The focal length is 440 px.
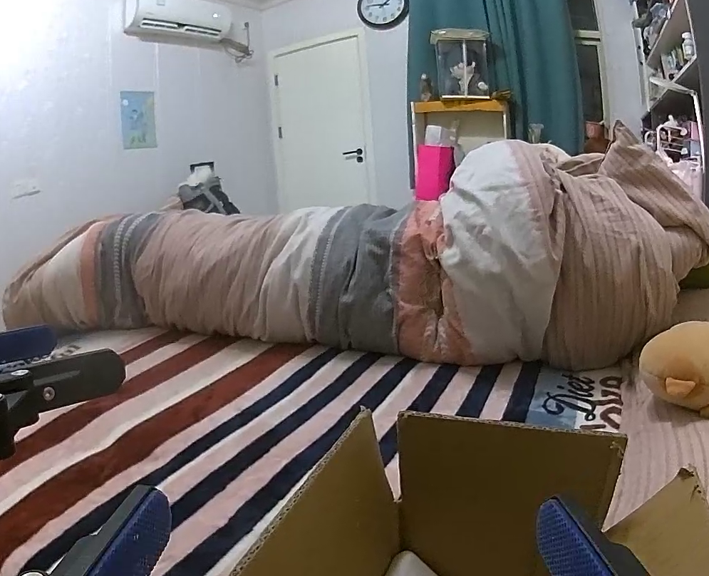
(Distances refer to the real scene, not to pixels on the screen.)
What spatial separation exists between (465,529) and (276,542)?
13.8 cm

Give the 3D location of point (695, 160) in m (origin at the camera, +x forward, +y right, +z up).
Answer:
(1.433, 1.461, 0.639)

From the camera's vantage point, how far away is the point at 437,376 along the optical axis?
2.172 feet

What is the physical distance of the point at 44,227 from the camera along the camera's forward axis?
6.559 ft

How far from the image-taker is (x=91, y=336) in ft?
3.007

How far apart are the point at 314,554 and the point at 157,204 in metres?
2.905

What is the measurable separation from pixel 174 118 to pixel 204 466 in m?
2.894

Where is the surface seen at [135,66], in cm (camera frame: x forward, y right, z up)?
(239.5, -141.4, 154.3)

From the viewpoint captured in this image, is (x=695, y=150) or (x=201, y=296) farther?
(x=695, y=150)

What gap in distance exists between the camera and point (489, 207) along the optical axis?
59.5 cm

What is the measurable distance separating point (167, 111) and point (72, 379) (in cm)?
307.8

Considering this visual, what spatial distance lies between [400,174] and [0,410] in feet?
10.699

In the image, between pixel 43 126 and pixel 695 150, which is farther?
pixel 43 126

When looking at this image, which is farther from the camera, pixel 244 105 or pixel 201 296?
pixel 244 105

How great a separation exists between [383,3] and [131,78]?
187.2cm

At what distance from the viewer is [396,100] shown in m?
3.062

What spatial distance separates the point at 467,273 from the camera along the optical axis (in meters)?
0.611

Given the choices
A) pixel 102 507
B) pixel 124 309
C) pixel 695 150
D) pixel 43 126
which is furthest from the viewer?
pixel 43 126

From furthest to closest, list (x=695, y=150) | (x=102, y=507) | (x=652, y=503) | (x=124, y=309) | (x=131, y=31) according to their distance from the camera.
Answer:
(x=131, y=31), (x=695, y=150), (x=124, y=309), (x=102, y=507), (x=652, y=503)

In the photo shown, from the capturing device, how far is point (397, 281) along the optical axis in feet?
2.265

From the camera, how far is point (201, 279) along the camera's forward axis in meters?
0.790

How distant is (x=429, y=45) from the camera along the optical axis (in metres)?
2.715

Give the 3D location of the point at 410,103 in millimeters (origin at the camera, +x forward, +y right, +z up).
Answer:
(2923, 389, 1327)
